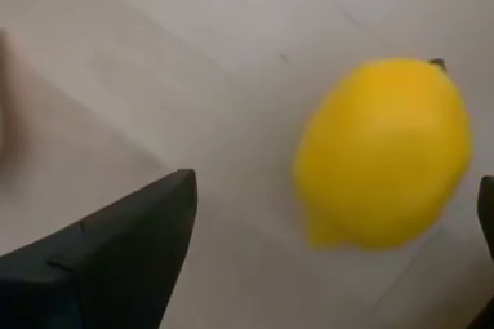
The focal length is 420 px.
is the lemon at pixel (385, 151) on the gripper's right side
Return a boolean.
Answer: True
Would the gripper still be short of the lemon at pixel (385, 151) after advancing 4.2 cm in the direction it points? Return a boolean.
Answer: False
